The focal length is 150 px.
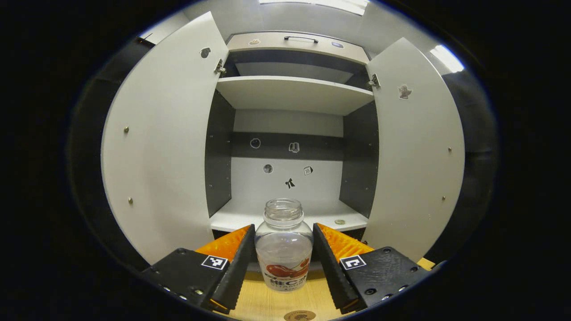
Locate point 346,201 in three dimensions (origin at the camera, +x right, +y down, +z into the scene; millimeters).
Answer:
(251, 181, 523)

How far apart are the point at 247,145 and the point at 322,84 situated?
377 mm

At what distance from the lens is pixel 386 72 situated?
23.7 cm

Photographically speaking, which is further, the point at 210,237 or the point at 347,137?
the point at 347,137

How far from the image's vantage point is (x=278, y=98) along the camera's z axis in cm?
43.5

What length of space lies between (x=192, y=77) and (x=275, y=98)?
296 millimetres

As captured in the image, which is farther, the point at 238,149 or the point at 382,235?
the point at 238,149

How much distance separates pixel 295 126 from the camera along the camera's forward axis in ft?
1.851

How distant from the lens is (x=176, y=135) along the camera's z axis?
0.611ft

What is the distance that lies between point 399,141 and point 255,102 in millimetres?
471

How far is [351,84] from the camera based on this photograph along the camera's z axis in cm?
44.9

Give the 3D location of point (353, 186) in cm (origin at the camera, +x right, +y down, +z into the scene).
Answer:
(25.5, 10.1, 48.2)

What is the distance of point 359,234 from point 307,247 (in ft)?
1.209

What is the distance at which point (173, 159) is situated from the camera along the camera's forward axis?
7.23 inches

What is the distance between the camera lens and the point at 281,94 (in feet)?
1.318

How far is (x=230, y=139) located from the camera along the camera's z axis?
51.8 cm

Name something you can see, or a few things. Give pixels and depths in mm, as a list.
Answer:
- cabinet (290, 94): 397 mm
- bottle (284, 249): 109 mm

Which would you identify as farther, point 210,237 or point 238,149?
point 238,149
